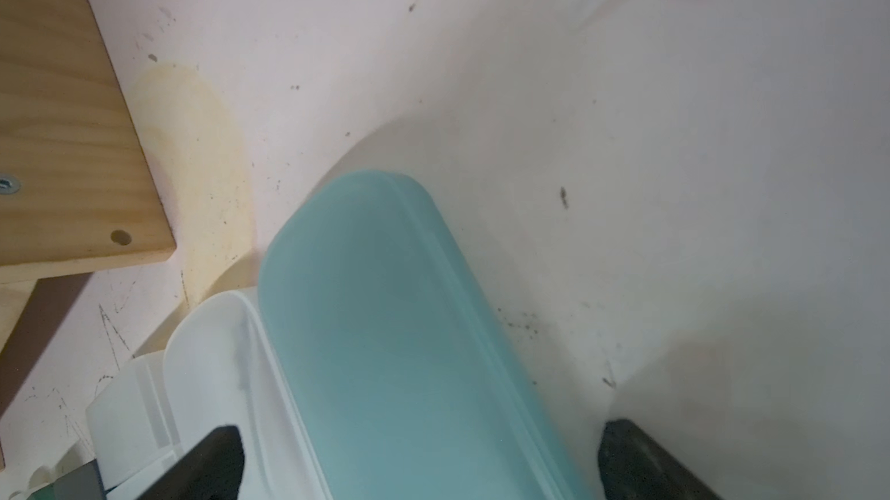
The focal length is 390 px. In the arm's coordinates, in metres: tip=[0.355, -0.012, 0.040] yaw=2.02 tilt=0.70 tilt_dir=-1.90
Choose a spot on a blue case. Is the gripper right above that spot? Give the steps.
Blue case: at (408, 341)
Where the gripper would land: (444, 422)
Error right in the picture ≈ -0.011 m
Error up in the picture ≈ 0.020 m
Picture right, in the arm's axes = (cos(yaw), sin(yaw)) = (cos(2.02), sin(2.02)) = (-0.434, 0.901)
Picture up, in the arm's axes = (-sin(yaw), cos(yaw)) = (-0.901, -0.434)
Move = error right × picture right + error up × picture up = -0.011 × (-0.434, 0.901) + 0.020 × (-0.901, -0.434) = (-0.013, -0.019) m
New position = tip + move = (0.355, -0.012) + (-0.013, -0.019) = (0.342, -0.031) m
Distance to move = √((-0.013)² + (-0.019)²) = 0.023 m
Lined up (within 0.02 m)? 0.023 ≥ 0.02, so no
